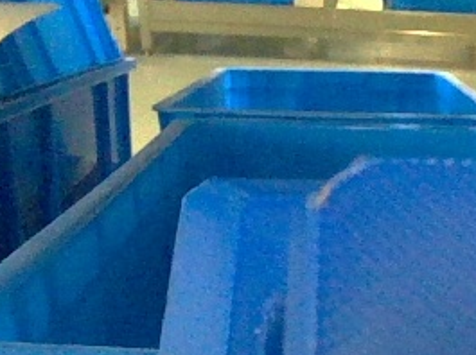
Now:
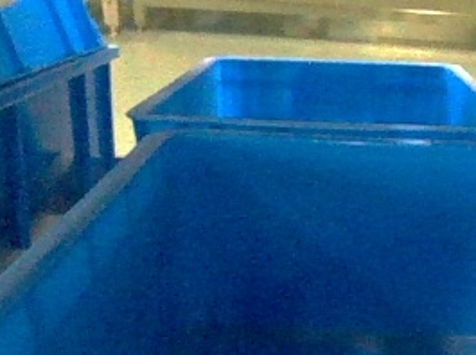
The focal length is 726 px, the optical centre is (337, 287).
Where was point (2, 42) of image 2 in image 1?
[39, 49]
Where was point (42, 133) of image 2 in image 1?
[70, 134]
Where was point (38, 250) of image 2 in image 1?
[97, 192]
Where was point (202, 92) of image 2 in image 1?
[214, 96]
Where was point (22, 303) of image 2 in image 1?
[90, 225]
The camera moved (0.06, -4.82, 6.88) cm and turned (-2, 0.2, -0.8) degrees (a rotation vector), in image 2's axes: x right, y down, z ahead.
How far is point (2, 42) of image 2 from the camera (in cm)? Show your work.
In image 1: (39, 49)
Lens distortion: small
Without the rotation = (39, 49) rotated by (2, -0.2, 0.8) degrees = (36, 16)
Disparity in x = 36 - 2 = 34 px
Pixels from centre = 36 - 337 = -301 px
Depth = (focal length * move right - pixels from centre * move ahead) / disparity = (726 * 0.06 - (-301) * 6.88) / 34 = (43.56 - (-2070.88)) / 34 = 2114.44 / 34 = 62.2 cm
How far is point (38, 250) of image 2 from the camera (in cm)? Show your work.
In image 1: (97, 192)
Lens distortion: small
Without the rotation = (97, 192) rotated by (2, -0.2, 0.8) degrees = (94, 163)
Disparity in y = 163 - 250 = -87 px
Pixels from centre = 163 - 287 = -124 px
Depth = (focal length * move down - pixels from centre * move ahead) / disparity = (726 * (-4.82) - (-124) * 6.88) / (-87) = (-3499.32 - (-853.12)) / (-87) = -2646.2 / (-87) = 30.4 cm
